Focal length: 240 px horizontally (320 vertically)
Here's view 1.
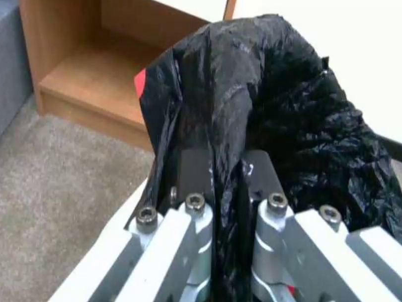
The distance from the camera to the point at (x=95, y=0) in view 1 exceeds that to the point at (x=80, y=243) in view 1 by 26.3 cm.
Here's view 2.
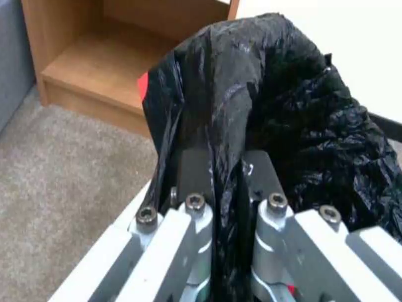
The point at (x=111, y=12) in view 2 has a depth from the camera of 74.5 cm.
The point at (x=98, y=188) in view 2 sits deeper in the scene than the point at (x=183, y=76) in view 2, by 32.8 cm.
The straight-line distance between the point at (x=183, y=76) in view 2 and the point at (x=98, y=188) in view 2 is 38.9 cm.
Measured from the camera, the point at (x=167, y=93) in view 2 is 15.2 cm away.
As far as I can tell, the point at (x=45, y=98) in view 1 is 56.2 cm from the camera.
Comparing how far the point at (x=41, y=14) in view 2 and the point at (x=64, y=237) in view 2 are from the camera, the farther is the point at (x=41, y=14) in view 2.
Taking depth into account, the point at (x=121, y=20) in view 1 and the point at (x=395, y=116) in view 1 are 91.1 cm apart.
